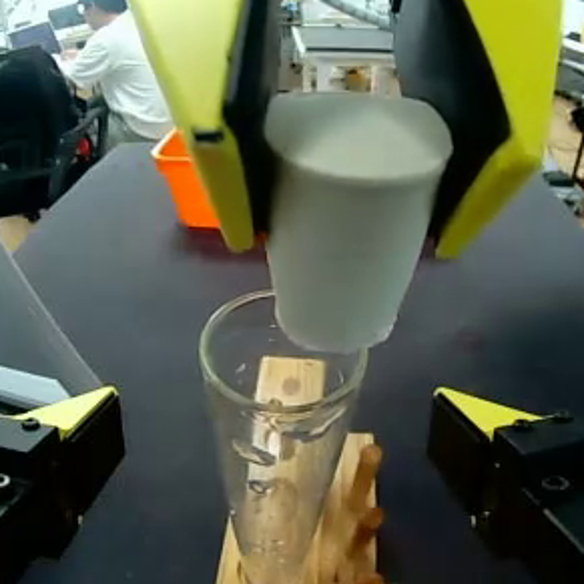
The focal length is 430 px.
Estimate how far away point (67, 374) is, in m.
0.230
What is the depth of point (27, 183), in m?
1.194
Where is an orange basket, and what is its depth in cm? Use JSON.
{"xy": [175, 159], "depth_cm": 40.4}
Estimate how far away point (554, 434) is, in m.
0.060
